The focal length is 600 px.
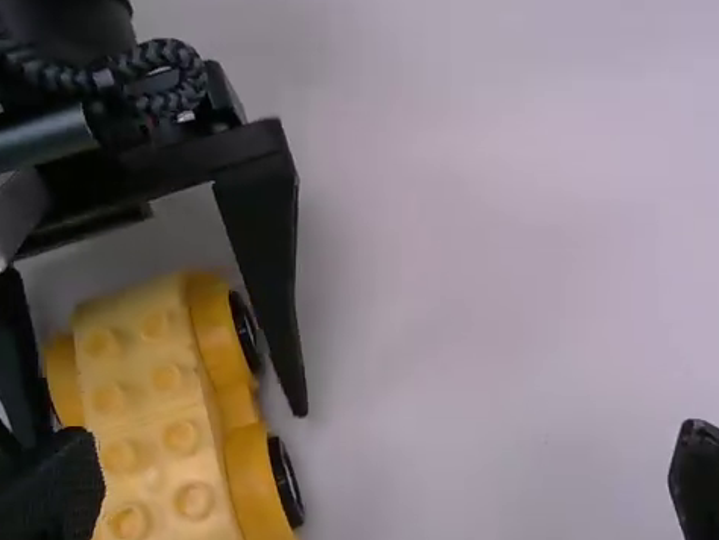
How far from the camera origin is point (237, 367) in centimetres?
18.0

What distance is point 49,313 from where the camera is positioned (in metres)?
0.214

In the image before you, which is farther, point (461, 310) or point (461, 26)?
point (461, 26)

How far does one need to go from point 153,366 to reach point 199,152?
62 mm

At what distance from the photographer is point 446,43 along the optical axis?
0.843 ft

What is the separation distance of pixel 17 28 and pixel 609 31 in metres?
0.236

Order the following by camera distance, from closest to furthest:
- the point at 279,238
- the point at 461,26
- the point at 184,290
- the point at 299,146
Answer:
the point at 279,238
the point at 184,290
the point at 299,146
the point at 461,26

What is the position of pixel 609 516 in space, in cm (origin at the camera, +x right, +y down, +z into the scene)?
(7.7, 7.6, 18.3)

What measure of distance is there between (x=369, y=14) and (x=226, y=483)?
8.10 inches

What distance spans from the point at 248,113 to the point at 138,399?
0.130 meters

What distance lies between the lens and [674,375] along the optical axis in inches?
7.84

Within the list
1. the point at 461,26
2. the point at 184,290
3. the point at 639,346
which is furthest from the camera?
the point at 461,26

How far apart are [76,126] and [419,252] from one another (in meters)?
0.132

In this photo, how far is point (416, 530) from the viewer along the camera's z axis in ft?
0.604

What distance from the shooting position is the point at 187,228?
226 mm

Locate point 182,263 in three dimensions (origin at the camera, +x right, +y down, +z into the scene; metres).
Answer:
(-0.065, -0.003, 0.220)

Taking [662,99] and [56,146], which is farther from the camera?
[662,99]

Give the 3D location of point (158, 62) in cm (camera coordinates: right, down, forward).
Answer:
(-4.5, -4.6, 13.2)

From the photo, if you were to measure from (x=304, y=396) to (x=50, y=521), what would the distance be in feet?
0.318

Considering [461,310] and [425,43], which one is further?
[425,43]

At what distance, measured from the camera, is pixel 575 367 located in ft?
0.660

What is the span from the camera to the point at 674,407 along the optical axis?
19.5 cm

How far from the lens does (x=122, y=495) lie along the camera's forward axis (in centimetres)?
15.3
